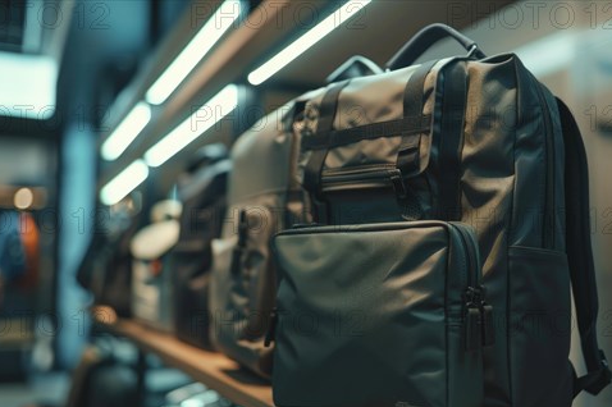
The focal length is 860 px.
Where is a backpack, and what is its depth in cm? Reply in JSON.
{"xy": [482, 186], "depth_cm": 94.5}
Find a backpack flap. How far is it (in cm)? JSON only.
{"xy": [370, 146], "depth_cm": 102.3}
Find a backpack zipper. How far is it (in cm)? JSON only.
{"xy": [548, 174], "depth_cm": 96.2}
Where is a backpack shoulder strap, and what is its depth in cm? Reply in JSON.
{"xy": [581, 255], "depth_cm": 102.9}
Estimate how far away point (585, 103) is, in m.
1.165
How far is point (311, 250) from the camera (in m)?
1.010
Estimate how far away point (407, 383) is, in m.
0.886
